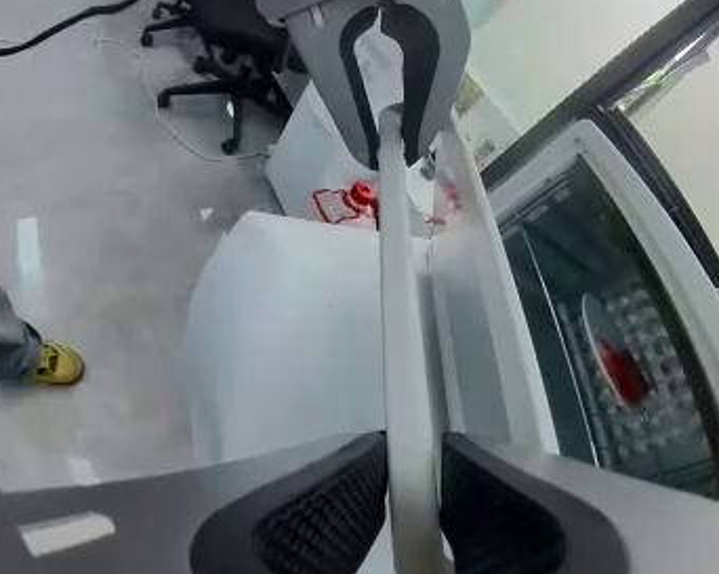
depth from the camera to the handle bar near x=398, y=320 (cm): 13.0
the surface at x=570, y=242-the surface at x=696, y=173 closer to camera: surface at x=570, y=242
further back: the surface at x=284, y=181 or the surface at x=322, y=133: surface at x=284, y=181
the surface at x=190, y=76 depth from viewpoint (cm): 133.8
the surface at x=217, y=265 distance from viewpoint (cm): 29.8
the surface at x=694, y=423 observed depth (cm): 23.3
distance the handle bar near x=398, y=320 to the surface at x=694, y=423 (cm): 41.0
